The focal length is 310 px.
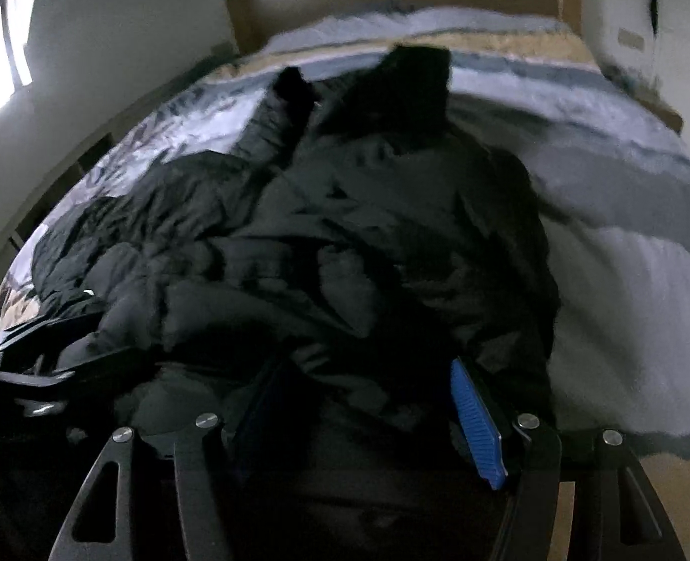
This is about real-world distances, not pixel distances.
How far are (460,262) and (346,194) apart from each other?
0.08 meters

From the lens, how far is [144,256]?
0.852 ft

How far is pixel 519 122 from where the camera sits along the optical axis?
34.6 centimetres

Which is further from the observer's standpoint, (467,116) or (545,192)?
(467,116)

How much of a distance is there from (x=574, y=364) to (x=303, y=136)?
0.35 meters

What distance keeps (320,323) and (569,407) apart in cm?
14.6

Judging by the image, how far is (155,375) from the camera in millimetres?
134

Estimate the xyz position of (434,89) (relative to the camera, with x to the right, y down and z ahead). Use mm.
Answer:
(99, -223, 297)

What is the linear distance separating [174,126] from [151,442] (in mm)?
1017

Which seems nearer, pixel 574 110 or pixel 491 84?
pixel 574 110

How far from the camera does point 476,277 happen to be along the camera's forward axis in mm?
123

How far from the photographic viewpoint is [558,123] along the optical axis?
0.33 m

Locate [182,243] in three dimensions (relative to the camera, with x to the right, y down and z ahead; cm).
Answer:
(-15.9, -3.5, 26.8)

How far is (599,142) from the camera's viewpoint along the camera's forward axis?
288 mm

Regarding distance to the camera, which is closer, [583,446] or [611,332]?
[583,446]

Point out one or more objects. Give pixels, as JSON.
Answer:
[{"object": "bright window", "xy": [8, 48]}]

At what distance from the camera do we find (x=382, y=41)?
0.94 meters

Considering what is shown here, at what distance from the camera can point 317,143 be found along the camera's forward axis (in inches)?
11.82
